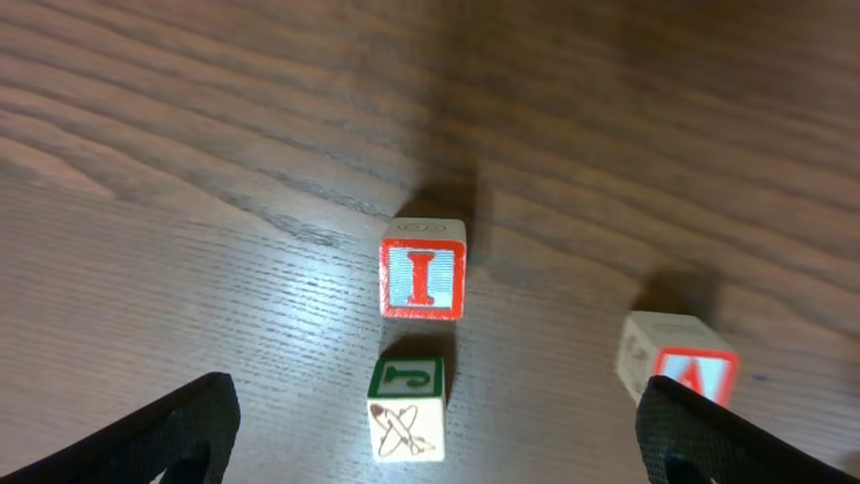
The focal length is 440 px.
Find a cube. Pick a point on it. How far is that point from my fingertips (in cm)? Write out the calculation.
Where the fingertips would meet: at (429, 396), depth ≈ 9.5 cm
Cube: at (407, 383), depth ≈ 17.6 cm
Ahead = object depth − fingertip depth = 17.6 − 9.5 = 8.1 cm
Right of the fingertips ≈ -0.9 cm
Down from the fingertips ≈ 2.4 cm
Straight-line distance = √(ahead² + right² + down²) = √(8.1² + (-0.9)² + 2.4²) = 8.5 cm
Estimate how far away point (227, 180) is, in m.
0.18
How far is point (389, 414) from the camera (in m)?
0.17
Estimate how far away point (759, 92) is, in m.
0.16
